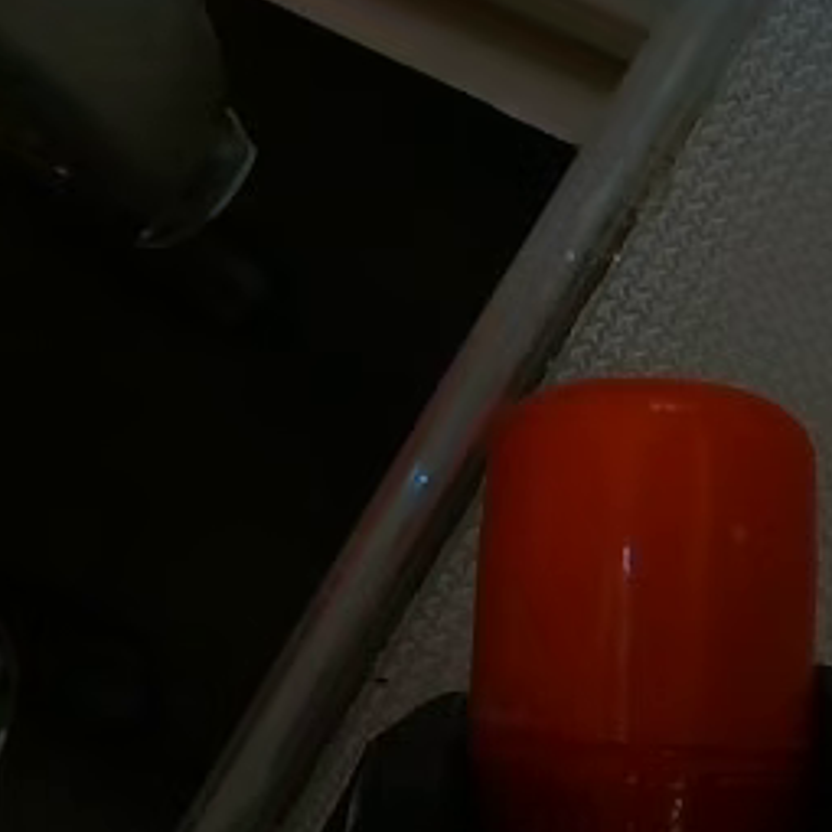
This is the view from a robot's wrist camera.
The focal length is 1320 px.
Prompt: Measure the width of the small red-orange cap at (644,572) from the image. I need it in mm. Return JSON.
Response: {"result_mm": 24}

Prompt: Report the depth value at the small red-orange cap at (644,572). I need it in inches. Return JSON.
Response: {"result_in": 3.5}

